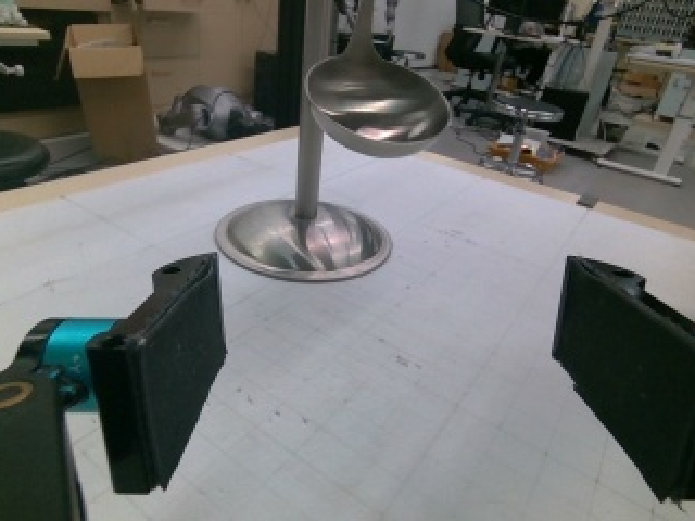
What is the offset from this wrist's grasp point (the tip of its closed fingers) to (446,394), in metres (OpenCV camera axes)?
(0.046, 0.066, 0.147)

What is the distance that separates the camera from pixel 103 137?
2.108 metres

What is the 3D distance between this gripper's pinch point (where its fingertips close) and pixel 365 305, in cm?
21.4

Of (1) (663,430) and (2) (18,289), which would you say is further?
(2) (18,289)

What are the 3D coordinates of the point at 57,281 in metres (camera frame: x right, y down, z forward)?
(-0.193, 0.014, 0.310)

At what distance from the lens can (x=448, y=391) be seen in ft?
0.858

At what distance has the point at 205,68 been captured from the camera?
2914 millimetres

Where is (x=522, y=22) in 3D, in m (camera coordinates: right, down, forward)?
(1.345, -1.833, 3.621)

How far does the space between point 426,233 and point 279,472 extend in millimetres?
280

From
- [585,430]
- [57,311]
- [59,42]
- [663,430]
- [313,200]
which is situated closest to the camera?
[663,430]

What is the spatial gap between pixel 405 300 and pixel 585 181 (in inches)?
110.70

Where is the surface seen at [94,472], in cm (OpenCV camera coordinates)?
(-10.7, 8.9, 19.6)

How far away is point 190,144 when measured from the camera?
2.439m

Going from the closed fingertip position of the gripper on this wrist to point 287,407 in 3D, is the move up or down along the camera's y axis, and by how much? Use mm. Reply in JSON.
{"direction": "down", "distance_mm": 67}

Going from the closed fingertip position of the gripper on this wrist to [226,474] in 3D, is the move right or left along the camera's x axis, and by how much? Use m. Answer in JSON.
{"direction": "left", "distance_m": 0.061}

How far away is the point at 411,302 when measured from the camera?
335 mm

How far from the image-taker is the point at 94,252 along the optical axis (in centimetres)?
34.5

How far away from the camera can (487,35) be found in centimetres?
370.1

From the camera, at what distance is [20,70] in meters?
1.640

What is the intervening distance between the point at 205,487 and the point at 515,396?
169mm

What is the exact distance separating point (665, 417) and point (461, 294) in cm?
28.5

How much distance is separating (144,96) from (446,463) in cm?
226.8

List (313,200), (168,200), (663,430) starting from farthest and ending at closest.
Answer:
(168,200) → (313,200) → (663,430)

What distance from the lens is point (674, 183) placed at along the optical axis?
2.894 m

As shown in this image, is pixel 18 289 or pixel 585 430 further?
pixel 18 289

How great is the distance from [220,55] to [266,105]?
41.0 cm
